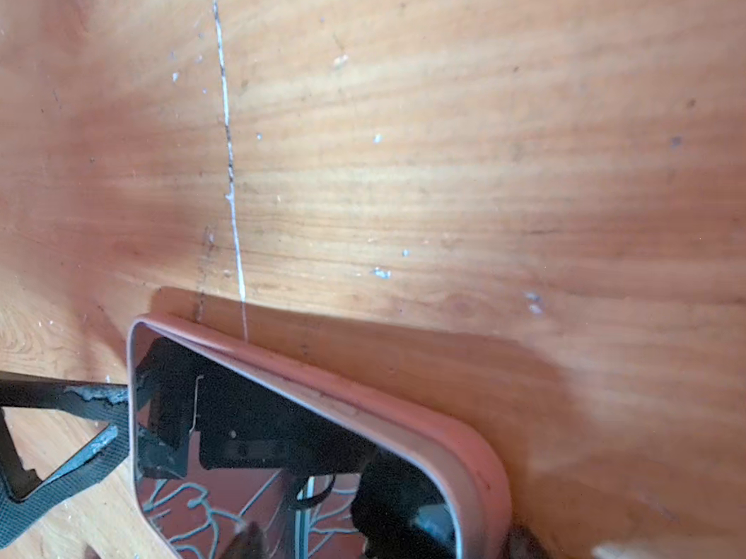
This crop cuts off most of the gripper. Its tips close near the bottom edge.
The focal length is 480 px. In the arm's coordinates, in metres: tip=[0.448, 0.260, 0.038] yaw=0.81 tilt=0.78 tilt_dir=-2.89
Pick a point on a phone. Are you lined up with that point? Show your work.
Phone: pixel (368, 484)
Where the gripper would land if it went straight down: (391, 542)
Offset right in the picture ≈ -0.007 m
Offset up in the picture ≈ 0.009 m
Picture right, in the arm's axes = (cos(yaw), sin(yaw)) = (cos(0.81), sin(0.81)) = (0.689, 0.724)
Picture up, in the arm's axes = (-sin(yaw), cos(yaw)) = (-0.724, 0.689)
Move = offset right × picture right + offset up × picture up = -0.007 × (0.689, 0.724) + 0.009 × (-0.724, 0.689) = (-0.011, 0.001) m
Target = tip + move = (0.448, 0.260) + (-0.011, 0.001) = (0.437, 0.261) m
Distance to move = √((-0.011)² + 0.001²) = 0.011 m
Lined up (within 0.02 m)? 0.011 < 0.02, so yes
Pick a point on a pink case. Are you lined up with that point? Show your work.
Pink case: pixel (438, 443)
Where the gripper would land if it went straight down: (391, 542)
Offset right in the picture ≈ 0.008 m
Offset up in the picture ≈ 0.020 m
Picture right, in the arm's axes = (cos(yaw), sin(yaw)) = (cos(0.81), sin(0.81)) = (0.689, 0.724)
Picture up, in the arm's axes = (-sin(yaw), cos(yaw)) = (-0.724, 0.689)
Move = offset right × picture right + offset up × picture up = 0.008 × (0.689, 0.724) + 0.020 × (-0.724, 0.689) = (-0.009, 0.020) m
Target = tip + move = (0.448, 0.260) + (-0.009, 0.020) = (0.439, 0.280) m
Distance to move = √((-0.009)² + 0.020²) = 0.022 m
Lined up (within 0.02 m)? 0.022 ≥ 0.02, so no
